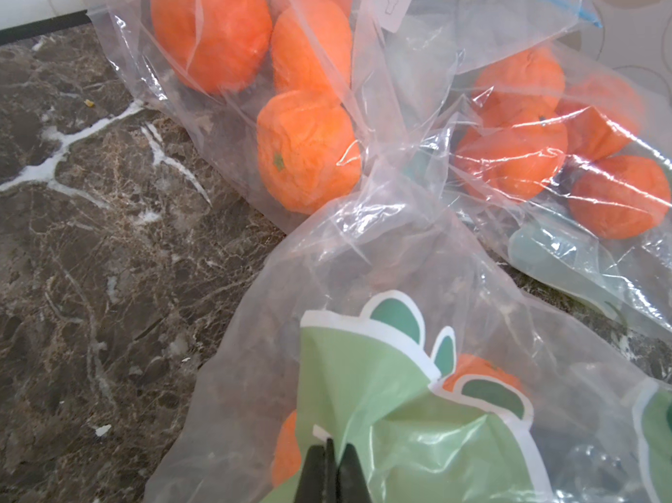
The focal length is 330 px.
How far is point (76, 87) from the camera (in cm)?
22.3
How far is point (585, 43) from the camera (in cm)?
40.8
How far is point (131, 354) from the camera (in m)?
0.184
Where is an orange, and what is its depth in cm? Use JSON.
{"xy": [219, 56], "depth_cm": 19.2}
